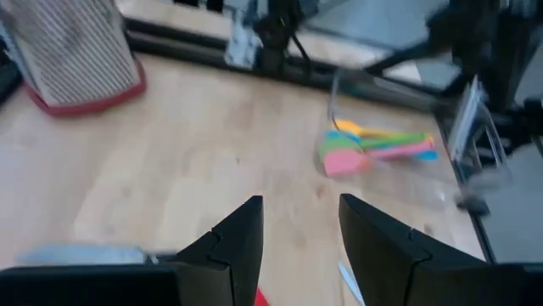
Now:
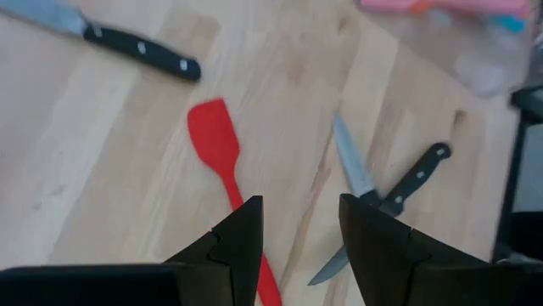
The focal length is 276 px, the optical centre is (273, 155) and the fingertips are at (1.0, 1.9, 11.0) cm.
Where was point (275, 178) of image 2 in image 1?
out of view
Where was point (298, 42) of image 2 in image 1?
[293, 215]
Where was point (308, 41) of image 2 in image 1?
[299, 213]
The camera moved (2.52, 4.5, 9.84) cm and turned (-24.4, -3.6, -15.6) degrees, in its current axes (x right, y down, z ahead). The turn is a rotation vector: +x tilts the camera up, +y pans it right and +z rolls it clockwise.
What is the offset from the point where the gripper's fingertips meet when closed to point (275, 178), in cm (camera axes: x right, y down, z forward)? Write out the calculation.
In image 1: out of view, so can't triangulate
Estimated depth ≈ 26.0 cm
Right of the camera = (x - centre x) · depth / focal length = (275 - 273) · 26.0 / 276 = 0.2 cm
Down from the camera = (y - centre y) · depth / focal length = (178 - 155) · 26.0 / 276 = 2.2 cm
Offset = (right, down, depth) - fingertips = (0.2, 2.2, 26.0) - (1.0, 1.9, 11.0) = (-0.8, 0.3, 15.0) cm
Would closing now pinch that exact spot? no
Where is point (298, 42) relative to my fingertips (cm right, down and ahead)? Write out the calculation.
In image 1: (293, 215)
Lens distortion: small
Corrected for the turn = (293, 215) rotated by (24.4, 3.6, 15.6) degrees = (310, 103)
Disparity in y = 103 - 42 = 61 px
Pixels from centre = 103 - 155 = -52 px
Depth = (focal length · move down - pixels from centre · move ahead) / disparity = (276 · 4.5 - (-52) · 9.84) / 61 = (1242 - (-511.68)) / 61 = 1753.68 / 61 = 28.7 cm
Right of the camera = (x - centre x) · depth / focal length = (298 - 273) · 28.7 / 276 = 2.6 cm
Down from the camera = (y - centre y) · depth / focal length = (42 - 155) · 28.7 / 276 = -11.8 cm
Offset = (right, down, depth) - fingertips = (2.6, -11.8, 28.7) - (1.0, 1.9, 11.0) = (1.6, -13.7, 17.7) cm
Would closing now pinch that exact spot? no
